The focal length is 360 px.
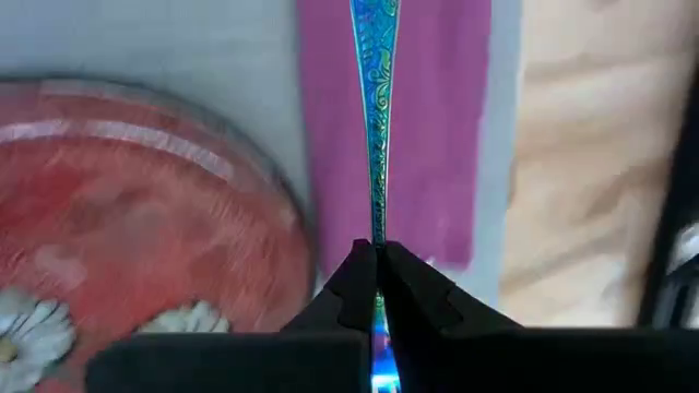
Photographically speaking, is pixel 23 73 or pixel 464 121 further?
pixel 464 121

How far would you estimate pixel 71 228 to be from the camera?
0.168 m

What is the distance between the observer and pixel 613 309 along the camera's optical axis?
403 mm

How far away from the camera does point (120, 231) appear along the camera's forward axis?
17.5 centimetres

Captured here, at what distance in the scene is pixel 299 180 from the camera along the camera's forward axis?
21.0 cm

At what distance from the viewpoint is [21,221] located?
161 millimetres

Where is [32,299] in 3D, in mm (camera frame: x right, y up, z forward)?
(-154, -49, 171)

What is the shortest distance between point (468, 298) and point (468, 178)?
0.642 feet

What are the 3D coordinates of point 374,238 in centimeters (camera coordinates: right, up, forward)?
(0.7, -1.2, 10.1)

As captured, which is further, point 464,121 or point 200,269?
point 464,121

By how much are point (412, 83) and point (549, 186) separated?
164mm

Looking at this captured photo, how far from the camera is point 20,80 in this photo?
0.150 m

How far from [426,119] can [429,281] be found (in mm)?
164

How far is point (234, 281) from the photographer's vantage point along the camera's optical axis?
204 millimetres

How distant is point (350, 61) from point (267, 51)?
4.5cm

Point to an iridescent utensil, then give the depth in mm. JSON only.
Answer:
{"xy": [375, 109], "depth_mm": 89}

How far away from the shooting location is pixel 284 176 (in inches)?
8.12

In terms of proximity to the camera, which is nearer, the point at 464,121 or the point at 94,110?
the point at 94,110
